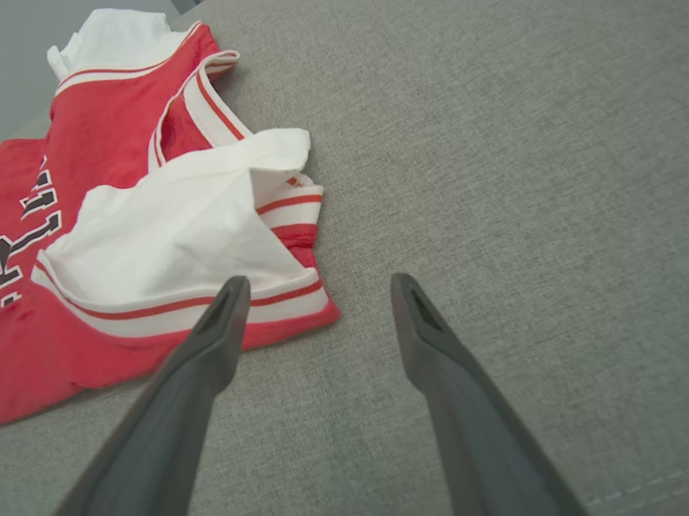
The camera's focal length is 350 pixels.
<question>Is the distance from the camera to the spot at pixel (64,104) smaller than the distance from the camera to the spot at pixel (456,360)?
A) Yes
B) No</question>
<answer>B</answer>
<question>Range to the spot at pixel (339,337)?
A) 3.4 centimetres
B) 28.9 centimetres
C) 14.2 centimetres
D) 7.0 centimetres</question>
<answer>C</answer>
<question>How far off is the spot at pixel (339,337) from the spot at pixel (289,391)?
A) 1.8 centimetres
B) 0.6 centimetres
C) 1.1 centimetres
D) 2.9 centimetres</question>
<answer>D</answer>
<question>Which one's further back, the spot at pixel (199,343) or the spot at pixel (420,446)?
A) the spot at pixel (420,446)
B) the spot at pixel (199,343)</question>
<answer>A</answer>
